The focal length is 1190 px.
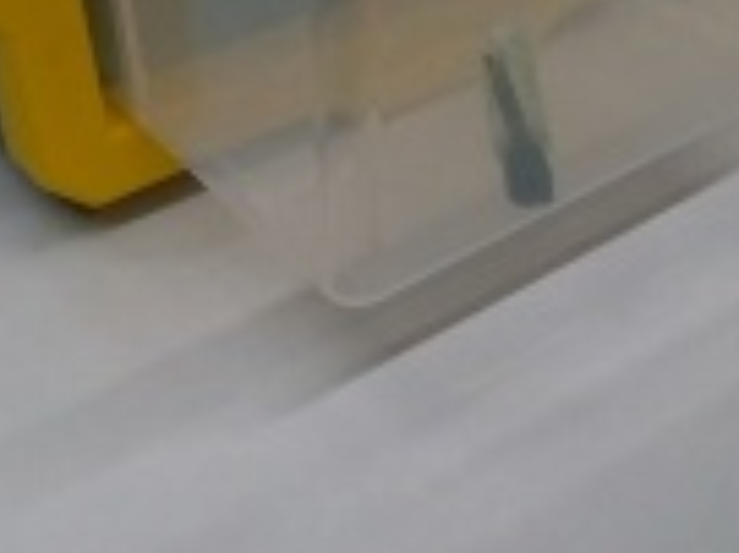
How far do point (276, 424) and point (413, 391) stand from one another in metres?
0.025

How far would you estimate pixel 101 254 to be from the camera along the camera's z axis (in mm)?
243

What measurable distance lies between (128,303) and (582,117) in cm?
9.2

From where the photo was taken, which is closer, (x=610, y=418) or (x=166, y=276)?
(x=610, y=418)

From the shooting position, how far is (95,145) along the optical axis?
0.234 m

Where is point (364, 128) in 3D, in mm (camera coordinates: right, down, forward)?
(-1, -21, 175)

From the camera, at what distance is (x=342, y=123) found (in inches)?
6.82

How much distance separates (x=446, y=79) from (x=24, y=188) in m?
0.120

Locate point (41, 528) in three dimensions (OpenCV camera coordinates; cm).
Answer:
(-5.3, 4.1, 18.7)

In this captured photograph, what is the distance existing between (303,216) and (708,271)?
0.087m

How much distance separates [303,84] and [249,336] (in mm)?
66

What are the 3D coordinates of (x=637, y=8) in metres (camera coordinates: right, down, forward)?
(0.042, -0.043, 0.198)

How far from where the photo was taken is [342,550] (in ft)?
0.599

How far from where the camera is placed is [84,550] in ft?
0.600

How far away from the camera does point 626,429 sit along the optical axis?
0.662 ft

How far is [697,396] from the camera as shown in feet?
0.681

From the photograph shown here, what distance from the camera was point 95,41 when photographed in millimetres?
227

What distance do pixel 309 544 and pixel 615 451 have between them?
2.10 inches

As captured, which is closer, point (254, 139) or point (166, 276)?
point (254, 139)

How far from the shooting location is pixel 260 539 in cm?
18.5
